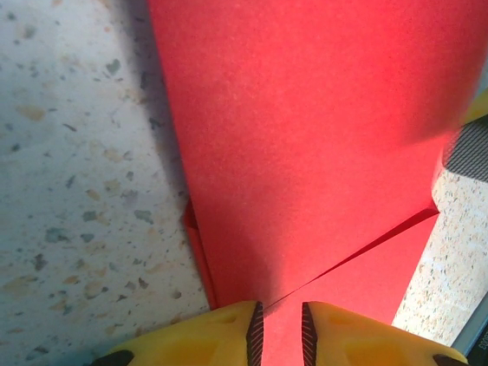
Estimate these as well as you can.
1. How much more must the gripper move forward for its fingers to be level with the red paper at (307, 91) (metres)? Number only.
0.016
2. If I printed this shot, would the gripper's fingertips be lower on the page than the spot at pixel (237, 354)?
no
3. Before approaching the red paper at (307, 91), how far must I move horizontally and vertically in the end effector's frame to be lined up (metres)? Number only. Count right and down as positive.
[0.006, -0.058]
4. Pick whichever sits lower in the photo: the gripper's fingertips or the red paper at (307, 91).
the gripper's fingertips
